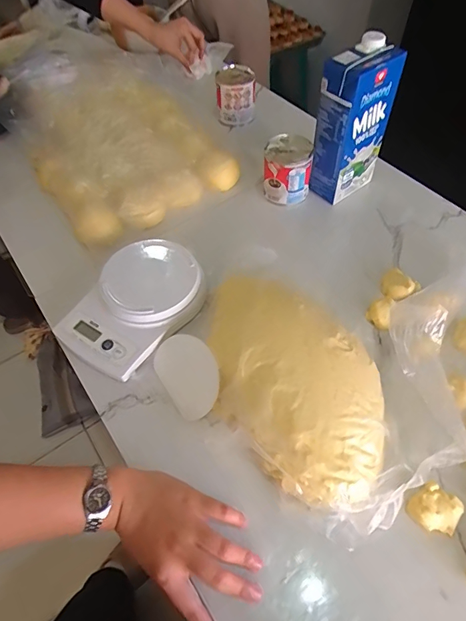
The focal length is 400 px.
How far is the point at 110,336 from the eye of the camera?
0.478 meters

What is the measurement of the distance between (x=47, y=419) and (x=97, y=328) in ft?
3.038

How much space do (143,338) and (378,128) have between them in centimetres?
42.5

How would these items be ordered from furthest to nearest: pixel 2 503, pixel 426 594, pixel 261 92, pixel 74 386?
pixel 74 386, pixel 261 92, pixel 426 594, pixel 2 503

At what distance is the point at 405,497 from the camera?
38.9 cm

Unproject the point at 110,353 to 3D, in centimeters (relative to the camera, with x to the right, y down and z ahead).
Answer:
(-14.4, 5.1, 47.2)

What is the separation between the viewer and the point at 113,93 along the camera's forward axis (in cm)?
68.1

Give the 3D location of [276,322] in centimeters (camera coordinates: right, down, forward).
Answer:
(4.7, 1.4, 44.0)

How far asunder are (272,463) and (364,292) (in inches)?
10.10

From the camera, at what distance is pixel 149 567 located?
0.341 metres

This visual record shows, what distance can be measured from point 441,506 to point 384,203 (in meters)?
0.434

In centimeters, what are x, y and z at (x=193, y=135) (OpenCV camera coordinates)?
(-6.2, -27.9, 64.1)

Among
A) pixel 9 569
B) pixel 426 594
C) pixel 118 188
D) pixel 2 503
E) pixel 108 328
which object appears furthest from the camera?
pixel 9 569

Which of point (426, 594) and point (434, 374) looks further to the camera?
point (434, 374)

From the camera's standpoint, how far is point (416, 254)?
0.559 m

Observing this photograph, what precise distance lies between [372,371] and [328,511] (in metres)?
0.147

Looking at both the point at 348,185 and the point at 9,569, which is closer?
the point at 348,185

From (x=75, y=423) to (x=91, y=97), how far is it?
0.957 meters

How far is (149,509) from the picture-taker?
0.362 metres

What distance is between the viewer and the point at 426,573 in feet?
1.184

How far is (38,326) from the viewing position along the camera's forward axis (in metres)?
1.379

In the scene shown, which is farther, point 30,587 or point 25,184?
point 30,587

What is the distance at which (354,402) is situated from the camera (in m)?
0.397
